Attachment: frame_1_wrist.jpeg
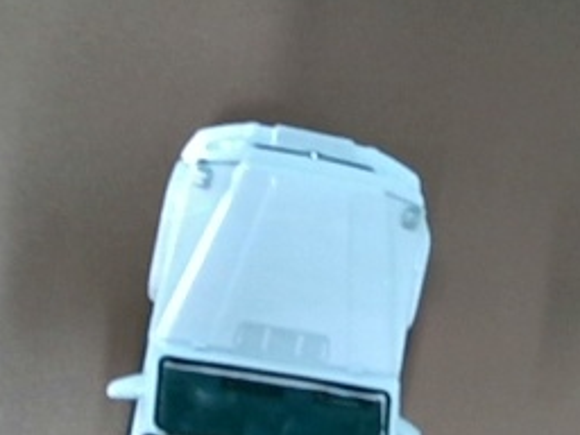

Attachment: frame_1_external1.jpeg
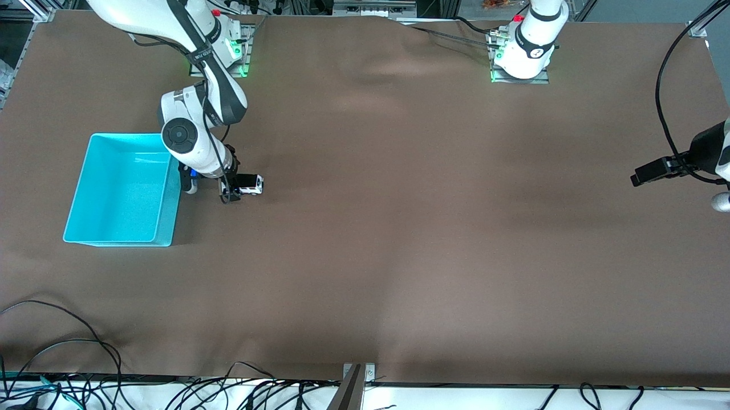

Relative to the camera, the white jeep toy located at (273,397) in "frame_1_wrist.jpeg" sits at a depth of 0.150 m.
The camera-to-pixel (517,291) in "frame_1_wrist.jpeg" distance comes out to 0.195 m.
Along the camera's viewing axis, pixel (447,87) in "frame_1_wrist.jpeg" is 0.188 m out.
